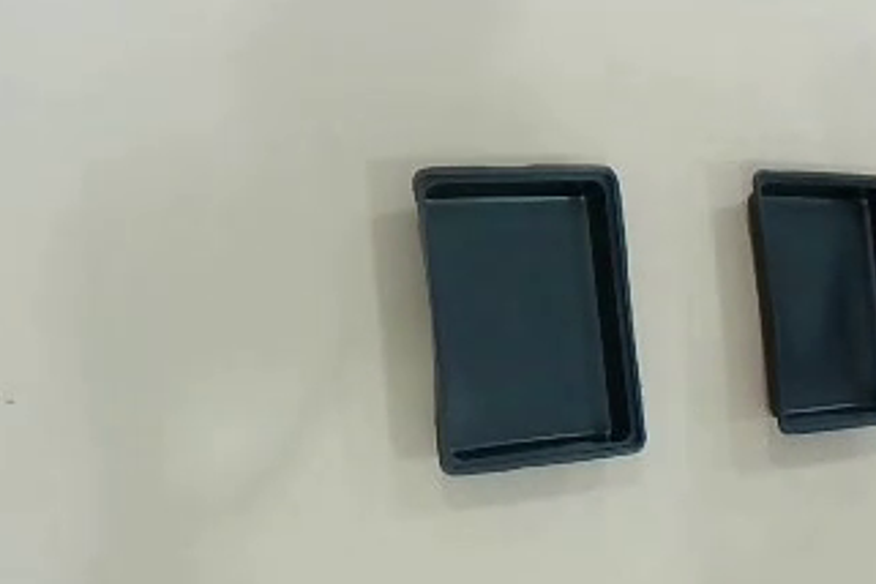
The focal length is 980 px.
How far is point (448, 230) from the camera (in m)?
0.62
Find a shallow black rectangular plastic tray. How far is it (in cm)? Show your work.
Position in the image: (522, 241)
Opposite edges: (432, 322), (628, 305)
Apparent size = sqrt((628 - 432)^2 + (322 - 305)^2) = 197 px
Actual size: about 12.9 cm
Distance from the camera = focal length * actual size / apparent size = 980 * 12.9 / 197 = 64.2 cm
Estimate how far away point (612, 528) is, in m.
0.66
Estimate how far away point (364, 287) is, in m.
0.61
